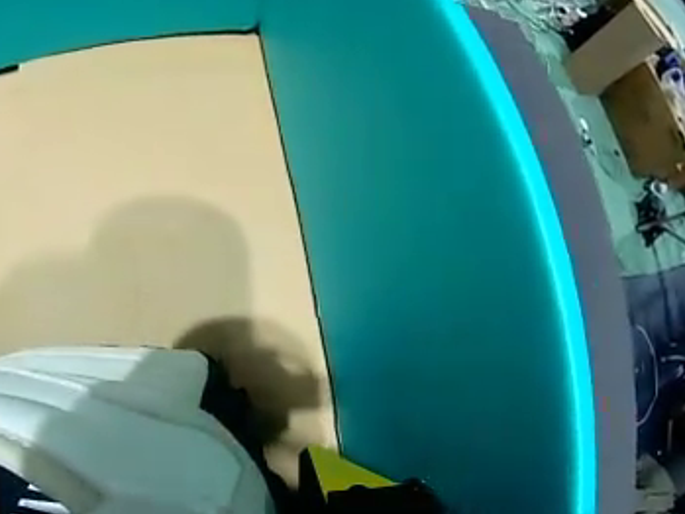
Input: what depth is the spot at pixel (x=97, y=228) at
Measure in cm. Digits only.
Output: 16.5
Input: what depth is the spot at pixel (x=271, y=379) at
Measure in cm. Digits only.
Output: 17.6
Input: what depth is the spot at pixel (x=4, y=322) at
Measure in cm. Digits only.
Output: 13.9
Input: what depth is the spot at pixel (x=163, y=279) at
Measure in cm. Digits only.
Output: 17.0
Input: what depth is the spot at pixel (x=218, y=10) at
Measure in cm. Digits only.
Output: 19.6
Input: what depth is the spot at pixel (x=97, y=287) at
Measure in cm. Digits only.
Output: 15.9
